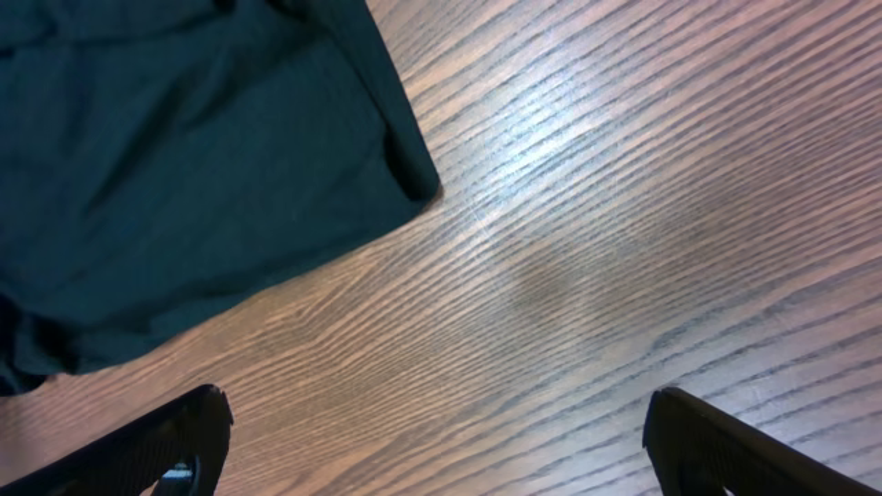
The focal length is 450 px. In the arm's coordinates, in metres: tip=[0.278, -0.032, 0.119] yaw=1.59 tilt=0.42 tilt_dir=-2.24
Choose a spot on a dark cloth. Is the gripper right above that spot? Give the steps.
Dark cloth: at (215, 159)
Going straight down, the gripper lands at: (526, 278)
Offset right in the picture ≈ -0.190 m
Offset up in the picture ≈ 0.058 m
Picture right, in the arm's axes = (cos(yaw), sin(yaw)) = (cos(1.59), sin(1.59)) = (-0.019, 1.000)
Picture up, in the arm's axes = (-sin(yaw), cos(yaw)) = (-1.000, -0.019)
Move = offset right · picture right + offset up · picture up = -0.190 · (-0.019, 1.000) + 0.058 · (-1.000, -0.019) = (-0.054, -0.191) m
Target = tip + move = (0.278, -0.032) + (-0.054, -0.191) = (0.224, -0.223) m
Length of the move = √((-0.054)² + (-0.191)²) = 0.198 m
Lined up (within 0.02 m)? 0.198 ≥ 0.02, so no
